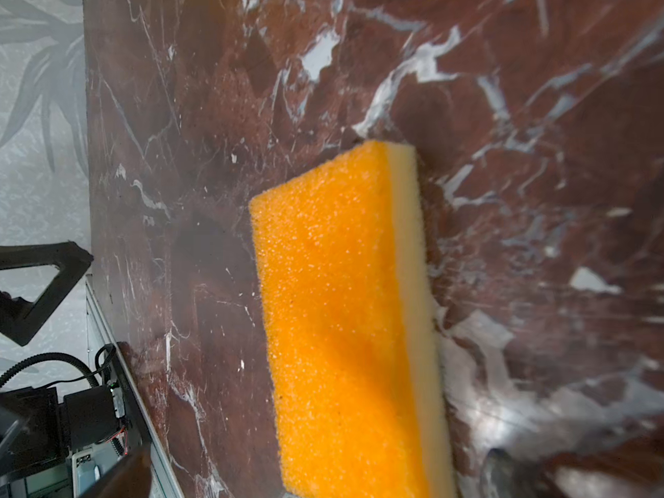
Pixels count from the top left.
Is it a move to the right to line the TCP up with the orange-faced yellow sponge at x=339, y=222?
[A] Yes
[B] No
[A] Yes
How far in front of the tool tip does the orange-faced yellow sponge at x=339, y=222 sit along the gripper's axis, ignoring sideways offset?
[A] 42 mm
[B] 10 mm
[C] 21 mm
[A] 42 mm
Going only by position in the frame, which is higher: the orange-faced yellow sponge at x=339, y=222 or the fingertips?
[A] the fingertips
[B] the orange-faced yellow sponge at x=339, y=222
[B] the orange-faced yellow sponge at x=339, y=222
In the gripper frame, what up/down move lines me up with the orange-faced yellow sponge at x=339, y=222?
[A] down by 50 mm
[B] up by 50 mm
[B] up by 50 mm
